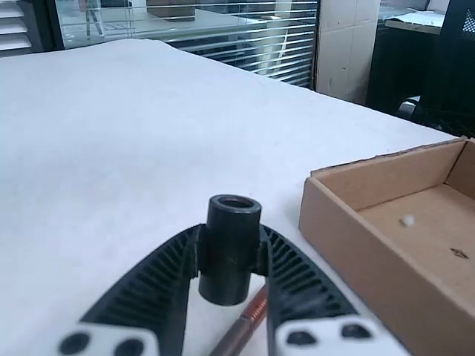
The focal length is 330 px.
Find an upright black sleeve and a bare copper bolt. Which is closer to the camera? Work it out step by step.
Upright black sleeve: pixel (231, 215), depth ~ 11.3 cm
Bare copper bolt: pixel (246, 322), depth ~ 14.6 cm
Depths: 11.3 < 14.6
Closer to the camera: upright black sleeve
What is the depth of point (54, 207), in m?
0.243
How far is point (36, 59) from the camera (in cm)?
57.3
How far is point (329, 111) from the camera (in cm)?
43.3
